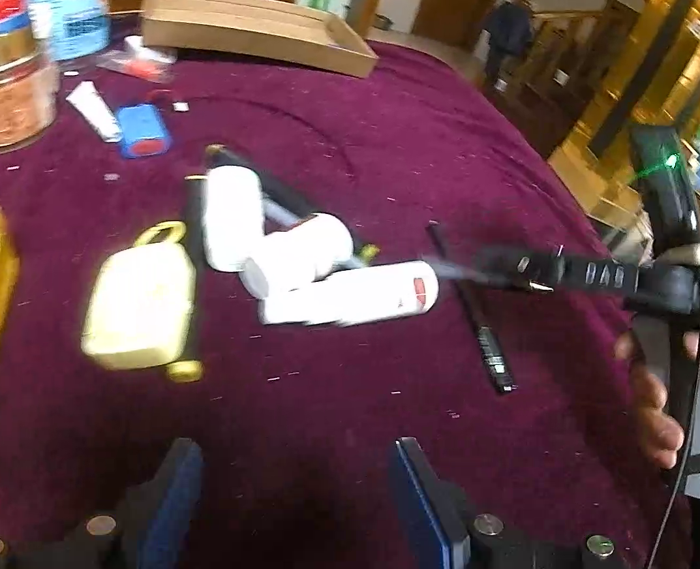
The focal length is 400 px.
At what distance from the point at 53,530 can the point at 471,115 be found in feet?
2.076

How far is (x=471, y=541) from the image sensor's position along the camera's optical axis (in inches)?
2.68

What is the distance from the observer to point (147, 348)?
0.162m

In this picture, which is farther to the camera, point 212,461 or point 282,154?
point 282,154

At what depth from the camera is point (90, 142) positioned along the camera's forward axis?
0.270 metres

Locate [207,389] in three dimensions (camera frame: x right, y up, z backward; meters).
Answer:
(-0.067, -0.049, -0.178)

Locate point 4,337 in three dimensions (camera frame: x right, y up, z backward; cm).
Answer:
(-18.1, -2.1, -15.4)

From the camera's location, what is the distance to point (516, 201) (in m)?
0.407

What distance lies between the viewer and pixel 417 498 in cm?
8.4

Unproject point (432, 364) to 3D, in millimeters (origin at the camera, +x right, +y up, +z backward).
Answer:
(49, -46, -232)

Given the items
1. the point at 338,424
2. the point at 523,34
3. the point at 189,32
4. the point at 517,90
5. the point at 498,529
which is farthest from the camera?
the point at 517,90

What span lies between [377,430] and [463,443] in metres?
0.052

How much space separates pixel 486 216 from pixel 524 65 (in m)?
3.353

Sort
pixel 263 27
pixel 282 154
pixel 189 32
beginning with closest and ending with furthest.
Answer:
pixel 282 154 < pixel 189 32 < pixel 263 27

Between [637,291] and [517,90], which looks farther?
[517,90]

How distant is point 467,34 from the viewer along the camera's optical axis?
4.043m

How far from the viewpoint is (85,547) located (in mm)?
52

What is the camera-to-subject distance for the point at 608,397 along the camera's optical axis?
0.887 feet

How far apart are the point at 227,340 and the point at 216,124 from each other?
0.742 ft

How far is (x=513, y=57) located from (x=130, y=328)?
3604 millimetres

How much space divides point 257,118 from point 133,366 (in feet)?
0.899

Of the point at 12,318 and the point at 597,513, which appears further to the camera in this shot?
the point at 597,513

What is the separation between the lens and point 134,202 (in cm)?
24.1
